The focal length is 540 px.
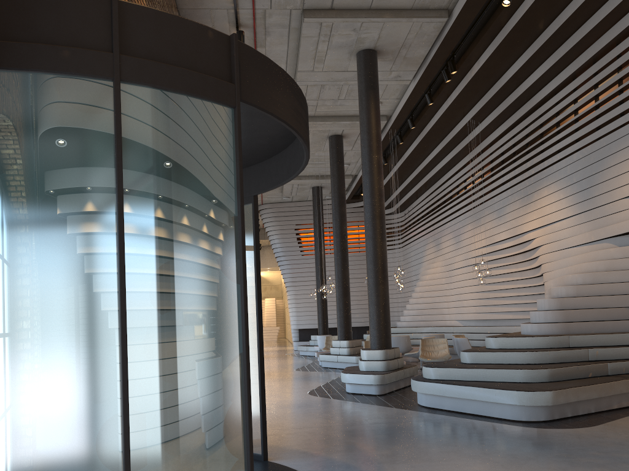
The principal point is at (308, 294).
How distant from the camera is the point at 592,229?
29.0ft

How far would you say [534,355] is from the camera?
23.5ft

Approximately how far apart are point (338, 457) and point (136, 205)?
3.32m

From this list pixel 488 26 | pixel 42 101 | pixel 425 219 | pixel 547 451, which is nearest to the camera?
pixel 42 101

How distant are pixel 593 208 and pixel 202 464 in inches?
333

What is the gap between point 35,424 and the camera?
2.25m

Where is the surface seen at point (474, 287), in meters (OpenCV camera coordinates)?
(4.34, -0.16, 14.13)

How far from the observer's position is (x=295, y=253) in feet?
73.5

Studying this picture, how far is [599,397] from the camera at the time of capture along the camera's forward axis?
6.58 m

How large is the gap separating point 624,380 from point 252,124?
18.4 ft

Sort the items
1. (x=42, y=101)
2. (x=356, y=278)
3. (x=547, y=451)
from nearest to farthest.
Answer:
(x=42, y=101), (x=547, y=451), (x=356, y=278)

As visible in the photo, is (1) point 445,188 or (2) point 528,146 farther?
(1) point 445,188

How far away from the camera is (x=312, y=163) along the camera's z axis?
16.9 metres

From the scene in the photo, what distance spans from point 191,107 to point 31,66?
0.70m

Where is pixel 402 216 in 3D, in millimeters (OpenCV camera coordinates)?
(3756, -3096, 21679)

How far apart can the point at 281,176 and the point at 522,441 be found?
11.3 ft

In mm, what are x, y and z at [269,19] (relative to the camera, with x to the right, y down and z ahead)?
(-618, -4435, 8749)

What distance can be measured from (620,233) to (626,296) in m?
0.98

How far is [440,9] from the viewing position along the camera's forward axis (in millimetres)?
8658

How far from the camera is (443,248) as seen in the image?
16224 millimetres

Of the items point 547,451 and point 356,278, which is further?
point 356,278

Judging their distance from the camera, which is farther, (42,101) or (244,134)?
(244,134)

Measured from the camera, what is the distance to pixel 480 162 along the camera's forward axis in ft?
44.9
